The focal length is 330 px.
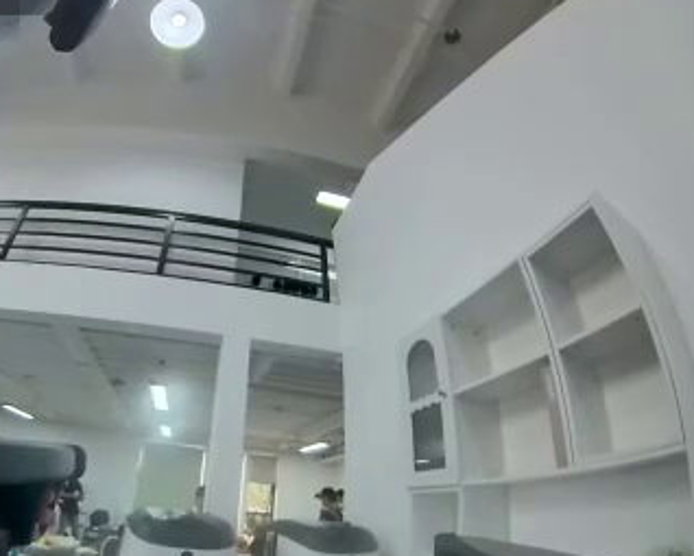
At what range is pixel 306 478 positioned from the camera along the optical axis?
5897 mm

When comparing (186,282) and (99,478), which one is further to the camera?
(99,478)

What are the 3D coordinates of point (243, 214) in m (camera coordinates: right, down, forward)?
(-1.311, -0.880, 4.357)

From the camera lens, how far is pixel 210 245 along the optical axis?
2.99 metres

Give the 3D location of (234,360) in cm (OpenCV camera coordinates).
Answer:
(-79.3, 58.5, 225.3)

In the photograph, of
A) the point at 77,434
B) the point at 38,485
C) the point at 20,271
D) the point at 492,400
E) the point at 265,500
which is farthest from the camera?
the point at 265,500

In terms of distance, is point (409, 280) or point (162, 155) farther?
point (162, 155)

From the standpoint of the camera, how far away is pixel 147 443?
466.9 cm

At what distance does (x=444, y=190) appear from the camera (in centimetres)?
202.8

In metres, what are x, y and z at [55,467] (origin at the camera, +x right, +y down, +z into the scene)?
(-0.181, 0.115, 0.130)

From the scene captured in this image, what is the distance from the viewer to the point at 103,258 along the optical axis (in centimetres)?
237.7

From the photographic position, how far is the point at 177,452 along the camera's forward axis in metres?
4.86

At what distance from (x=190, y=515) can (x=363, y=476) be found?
120.9 centimetres

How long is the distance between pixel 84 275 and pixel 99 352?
4.053 ft

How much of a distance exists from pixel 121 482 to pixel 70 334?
3.91 m

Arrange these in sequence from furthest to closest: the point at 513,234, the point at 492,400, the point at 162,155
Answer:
the point at 162,155, the point at 513,234, the point at 492,400

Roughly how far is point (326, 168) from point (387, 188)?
210.8 cm

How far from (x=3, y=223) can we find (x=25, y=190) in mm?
698

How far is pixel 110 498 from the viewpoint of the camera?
3824 millimetres

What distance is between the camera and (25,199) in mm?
2488

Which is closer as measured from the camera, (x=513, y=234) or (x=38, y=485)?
(x=38, y=485)

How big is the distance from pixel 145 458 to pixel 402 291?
5.43m

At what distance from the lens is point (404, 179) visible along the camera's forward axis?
2463 mm
